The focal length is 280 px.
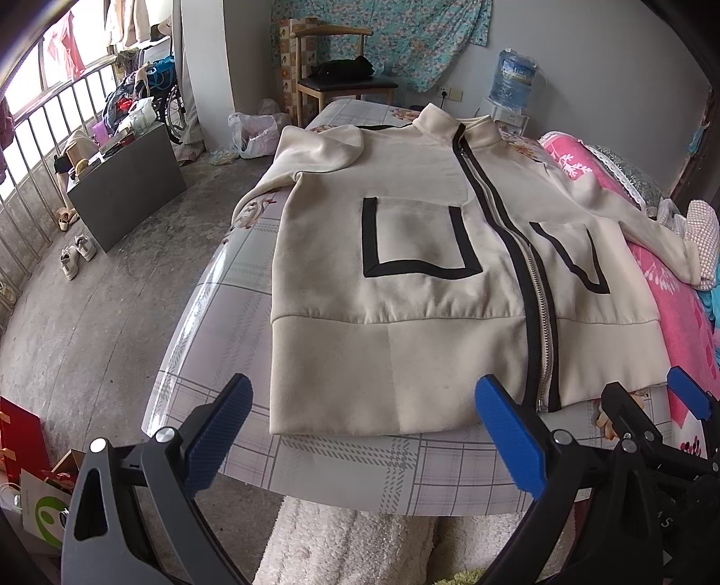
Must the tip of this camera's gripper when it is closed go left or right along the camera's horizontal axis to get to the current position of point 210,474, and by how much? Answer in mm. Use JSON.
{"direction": "left", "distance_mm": 48}

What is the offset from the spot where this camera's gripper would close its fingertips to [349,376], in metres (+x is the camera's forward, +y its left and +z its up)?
(0.067, 0.007, -0.019)

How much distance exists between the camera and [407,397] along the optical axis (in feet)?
0.621

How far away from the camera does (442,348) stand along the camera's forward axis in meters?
0.211

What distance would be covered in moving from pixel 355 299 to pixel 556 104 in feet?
7.201

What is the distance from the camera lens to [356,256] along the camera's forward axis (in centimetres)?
26.3

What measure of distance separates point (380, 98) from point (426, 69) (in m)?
0.389

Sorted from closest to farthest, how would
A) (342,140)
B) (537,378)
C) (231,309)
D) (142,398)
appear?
(537,378), (231,309), (342,140), (142,398)

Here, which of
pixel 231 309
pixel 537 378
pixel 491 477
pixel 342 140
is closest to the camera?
pixel 491 477

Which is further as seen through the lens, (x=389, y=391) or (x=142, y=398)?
(x=142, y=398)

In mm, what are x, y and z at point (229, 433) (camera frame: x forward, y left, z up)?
(86, 48, -48)

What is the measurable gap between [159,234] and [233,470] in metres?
1.204

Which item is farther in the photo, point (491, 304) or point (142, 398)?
point (142, 398)

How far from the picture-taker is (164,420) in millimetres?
171

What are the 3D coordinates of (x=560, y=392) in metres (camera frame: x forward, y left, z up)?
(0.187, -0.176, -0.078)

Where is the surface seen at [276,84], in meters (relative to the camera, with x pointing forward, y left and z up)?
(1.329, 0.546, 1.430)

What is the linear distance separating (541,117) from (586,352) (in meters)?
2.070

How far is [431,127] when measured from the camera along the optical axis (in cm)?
43.1

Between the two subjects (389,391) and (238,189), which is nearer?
(389,391)

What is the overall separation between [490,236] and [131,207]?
4.696ft

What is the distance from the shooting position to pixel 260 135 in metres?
1.181

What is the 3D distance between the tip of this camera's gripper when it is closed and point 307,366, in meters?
0.080

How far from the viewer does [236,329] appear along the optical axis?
22.1 centimetres

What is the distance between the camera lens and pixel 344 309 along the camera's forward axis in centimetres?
23.1

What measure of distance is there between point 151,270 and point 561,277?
120.8 cm

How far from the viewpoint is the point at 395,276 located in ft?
0.818

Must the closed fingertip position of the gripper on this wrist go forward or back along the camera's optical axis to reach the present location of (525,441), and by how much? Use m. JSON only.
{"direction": "back", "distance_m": 0.063}
